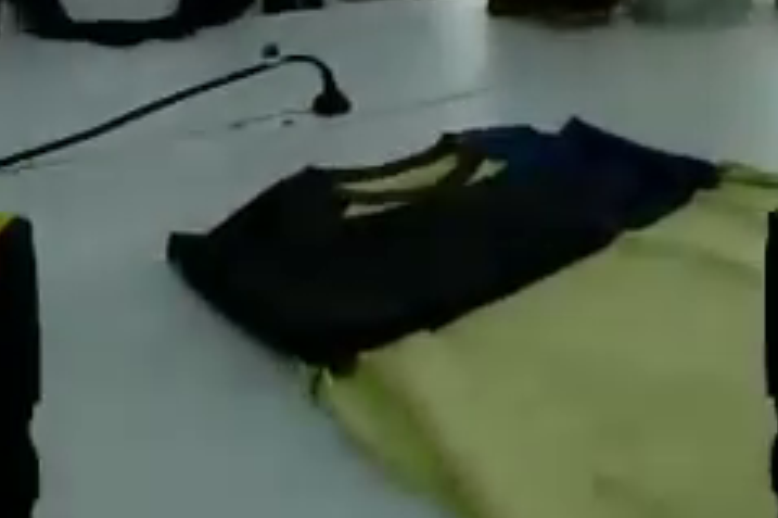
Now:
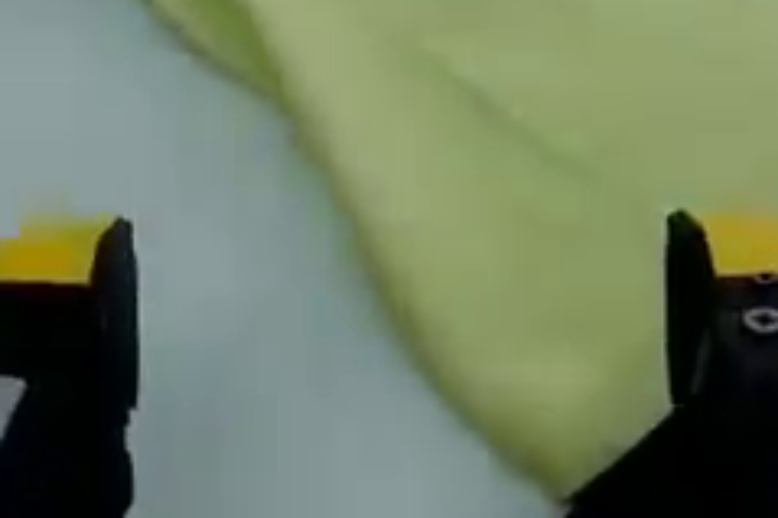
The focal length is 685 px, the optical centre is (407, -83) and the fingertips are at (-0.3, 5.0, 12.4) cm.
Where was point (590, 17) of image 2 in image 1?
[752, 409]
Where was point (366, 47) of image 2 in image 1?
[554, 469]
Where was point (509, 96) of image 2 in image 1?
[687, 502]
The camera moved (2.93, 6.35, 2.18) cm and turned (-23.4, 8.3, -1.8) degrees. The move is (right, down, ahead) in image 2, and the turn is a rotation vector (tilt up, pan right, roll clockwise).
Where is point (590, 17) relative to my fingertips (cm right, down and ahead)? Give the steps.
Same point in image 1: (752, 409)
Lens distortion: too large to triangulate
Estimated depth ≈ 24.3 cm
Right of the camera ≈ 6.7 cm
Down from the camera ≈ 3.7 cm
Offset = (right, down, depth) − fingertips = (6.7, 3.7, 24.3) − (-0.3, 5.0, 12.4) = (7.0, -1.3, 11.9) cm
Between the fingers? no
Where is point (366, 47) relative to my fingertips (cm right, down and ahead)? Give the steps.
Same point in image 1: (554, 469)
Lens distortion: too large to triangulate
Estimated depth ≈ 21.9 cm
Right of the camera = (x − centre x) × depth ÷ focal length = (366 − 407) × 21.9 ÷ 685 = -1.3 cm
Down from the camera = (y − centre y) × depth ÷ focal length = (47 − (-83)) × 21.9 ÷ 685 = 4.2 cm
Offset = (right, down, depth) − fingertips = (-1.3, 4.2, 21.9) − (-0.3, 5.0, 12.4) = (-1.0, -0.8, 9.5) cm
Between the fingers? no
